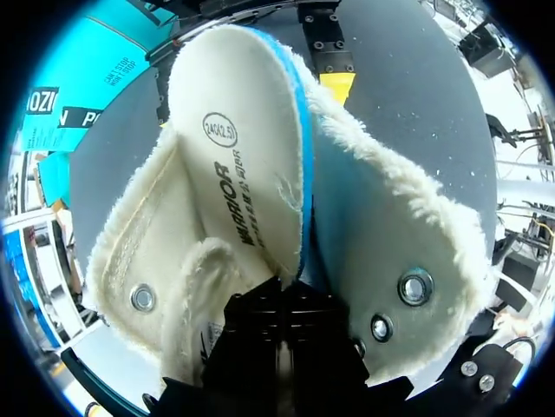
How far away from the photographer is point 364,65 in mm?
95

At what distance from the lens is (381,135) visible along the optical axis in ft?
0.34

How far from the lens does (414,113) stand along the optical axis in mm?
96

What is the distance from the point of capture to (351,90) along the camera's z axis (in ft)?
0.33

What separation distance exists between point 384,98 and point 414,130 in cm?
3.2

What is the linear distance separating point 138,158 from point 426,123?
25.0cm

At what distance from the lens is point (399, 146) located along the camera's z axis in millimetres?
103

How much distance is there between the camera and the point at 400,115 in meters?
0.10

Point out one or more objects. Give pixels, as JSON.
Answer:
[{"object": "insole", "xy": [239, 156]}, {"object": "shoe", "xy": [391, 227]}]

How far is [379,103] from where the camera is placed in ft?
0.33

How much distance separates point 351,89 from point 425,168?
7.8 cm

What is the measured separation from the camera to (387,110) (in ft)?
0.33

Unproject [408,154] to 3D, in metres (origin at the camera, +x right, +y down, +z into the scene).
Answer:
(0.088, -0.042, 0.102)

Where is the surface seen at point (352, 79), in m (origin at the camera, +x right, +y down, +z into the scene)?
(0.050, -0.096, 0.099)

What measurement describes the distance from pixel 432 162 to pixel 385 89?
64 millimetres
